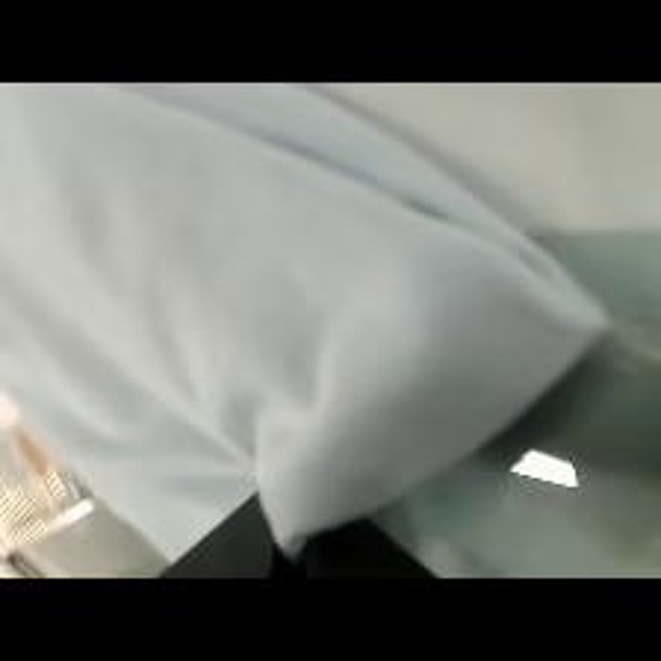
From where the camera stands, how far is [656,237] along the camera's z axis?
101 millimetres

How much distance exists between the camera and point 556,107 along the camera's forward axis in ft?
0.336

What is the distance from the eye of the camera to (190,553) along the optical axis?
14.2cm

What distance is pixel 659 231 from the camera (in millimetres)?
100

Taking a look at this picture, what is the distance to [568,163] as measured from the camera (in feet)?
0.346

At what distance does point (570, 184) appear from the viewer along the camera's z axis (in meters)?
0.107

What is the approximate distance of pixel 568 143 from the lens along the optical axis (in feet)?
0.341

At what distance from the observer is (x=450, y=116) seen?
0.386 ft

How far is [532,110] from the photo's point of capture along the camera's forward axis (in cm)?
10.6
